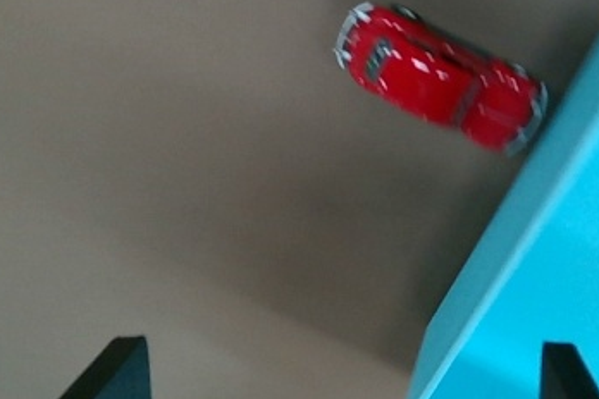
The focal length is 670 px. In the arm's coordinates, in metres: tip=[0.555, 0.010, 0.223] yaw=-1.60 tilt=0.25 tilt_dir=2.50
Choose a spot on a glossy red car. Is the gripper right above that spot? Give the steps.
Glossy red car: at (438, 78)
Spot straight below the gripper: (424, 113)
Offset right in the picture ≈ 0.006 m
Offset up in the picture ≈ 0.020 m
Picture right, in the arm's axes = (cos(yaw), sin(yaw)) = (cos(-1.60), sin(-1.60)) = (-0.029, -1.000)
Picture up, in the arm's axes = (-sin(yaw), cos(yaw)) = (1.000, -0.029)
Move = offset right × picture right + offset up × picture up = 0.006 × (-0.029, -1.000) + 0.020 × (1.000, -0.029) = (0.020, -0.007) m
Goal = tip + move = (0.555, 0.010) + (0.020, -0.007) = (0.575, 0.003) m
Distance to move = √(0.020² + (-0.007)²) = 0.021 m
Lined up (within 0.02 m)? 0.021 ≥ 0.02, so no
